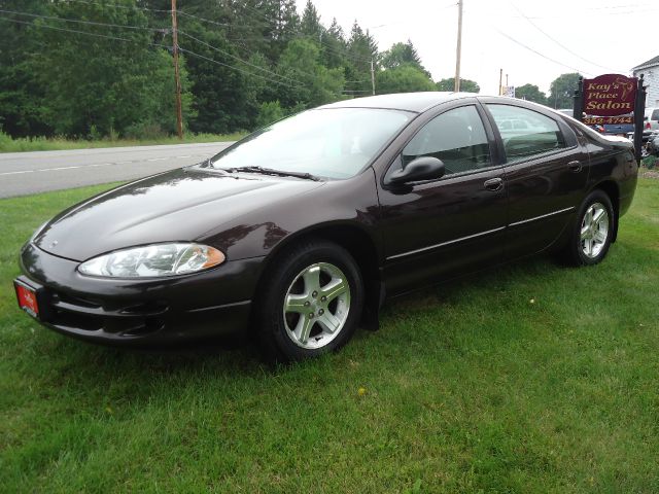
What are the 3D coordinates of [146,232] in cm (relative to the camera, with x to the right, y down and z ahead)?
(-84, -7, 256)

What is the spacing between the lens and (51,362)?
285 cm

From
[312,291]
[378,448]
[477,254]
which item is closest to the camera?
[378,448]

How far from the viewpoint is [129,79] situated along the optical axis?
34.0 m

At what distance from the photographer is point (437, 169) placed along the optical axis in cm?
306

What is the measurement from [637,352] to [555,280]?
4.01 feet

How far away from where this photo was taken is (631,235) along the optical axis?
18.8 feet

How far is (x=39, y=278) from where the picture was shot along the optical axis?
260 cm

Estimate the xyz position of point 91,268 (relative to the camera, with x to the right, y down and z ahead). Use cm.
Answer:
(-105, 9, 247)

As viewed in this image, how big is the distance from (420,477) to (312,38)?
78.0m

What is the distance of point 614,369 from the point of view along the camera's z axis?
290 centimetres

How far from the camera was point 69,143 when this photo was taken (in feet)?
77.6

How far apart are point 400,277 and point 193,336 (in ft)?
4.23

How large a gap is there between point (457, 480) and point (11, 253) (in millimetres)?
4096

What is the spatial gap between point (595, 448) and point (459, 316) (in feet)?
4.56

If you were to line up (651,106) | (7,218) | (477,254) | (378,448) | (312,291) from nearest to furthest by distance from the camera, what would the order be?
(378,448)
(312,291)
(477,254)
(7,218)
(651,106)

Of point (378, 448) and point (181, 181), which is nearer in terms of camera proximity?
point (378, 448)

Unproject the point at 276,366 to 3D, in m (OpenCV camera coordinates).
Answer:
(-0.27, 0.60, 2.81)

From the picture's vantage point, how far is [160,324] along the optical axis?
244 centimetres

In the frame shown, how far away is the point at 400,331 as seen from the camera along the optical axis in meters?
3.36

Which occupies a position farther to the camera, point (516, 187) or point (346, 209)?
point (516, 187)

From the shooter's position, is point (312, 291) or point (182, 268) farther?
point (312, 291)

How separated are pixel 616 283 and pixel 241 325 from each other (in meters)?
3.06
